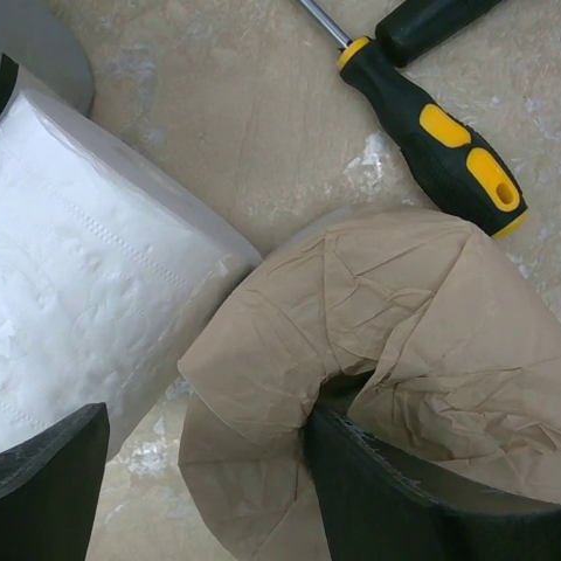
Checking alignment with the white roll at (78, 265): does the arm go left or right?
Hmm, left.
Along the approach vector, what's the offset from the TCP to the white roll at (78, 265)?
Around 0.033 meters forward.
